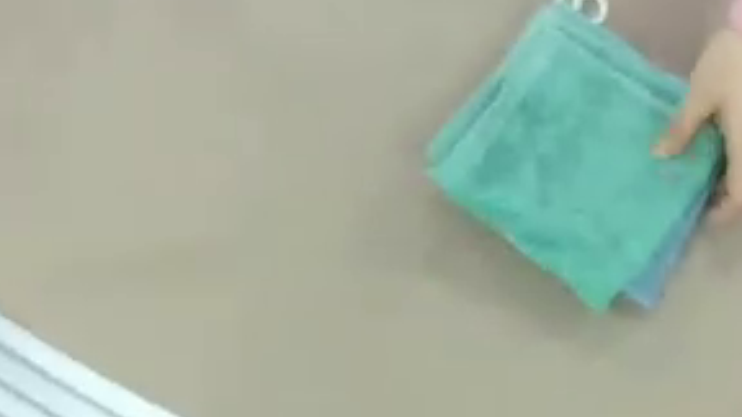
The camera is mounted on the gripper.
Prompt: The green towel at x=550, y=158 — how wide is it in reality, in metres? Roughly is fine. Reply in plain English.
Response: The green towel at x=550, y=158 is approximately 0.18 m in width.

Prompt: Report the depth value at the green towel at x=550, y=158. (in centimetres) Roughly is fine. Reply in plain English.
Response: From the lens, the green towel at x=550, y=158 is about 67 cm away.

